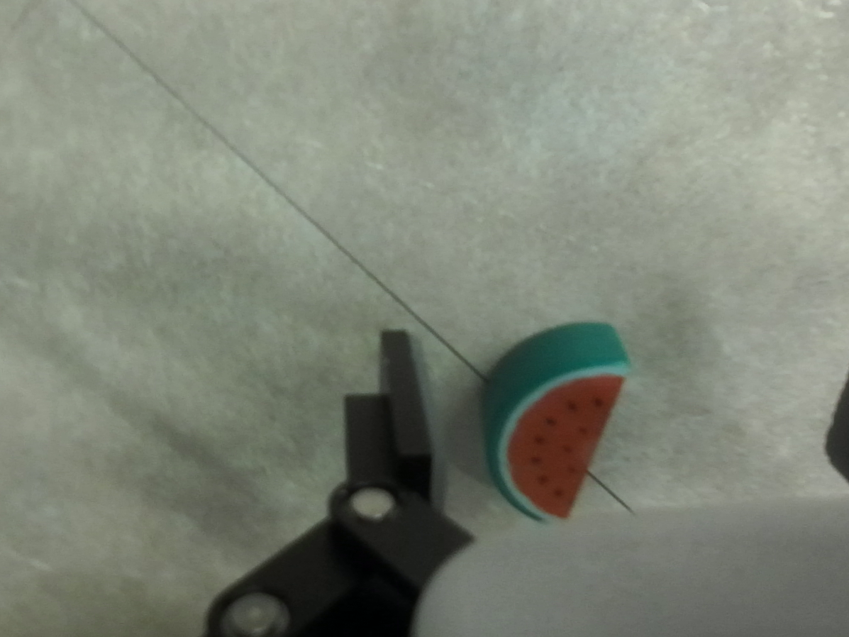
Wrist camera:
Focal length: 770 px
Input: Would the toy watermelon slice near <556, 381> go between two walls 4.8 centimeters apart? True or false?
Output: true
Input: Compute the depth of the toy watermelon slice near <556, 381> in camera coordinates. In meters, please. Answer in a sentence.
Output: The toy watermelon slice near <556, 381> has a depth from the camera of 0.180 meters.
